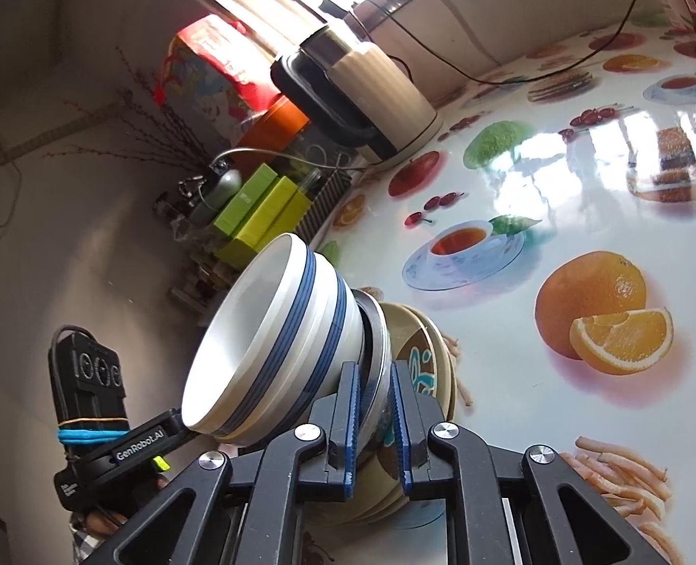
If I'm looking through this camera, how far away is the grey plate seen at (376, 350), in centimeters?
About 13.3 cm.
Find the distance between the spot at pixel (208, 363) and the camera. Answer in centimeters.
About 17.4 cm.
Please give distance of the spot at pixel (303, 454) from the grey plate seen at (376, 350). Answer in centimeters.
About 6.8 cm.
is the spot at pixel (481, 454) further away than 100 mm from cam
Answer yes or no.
No.
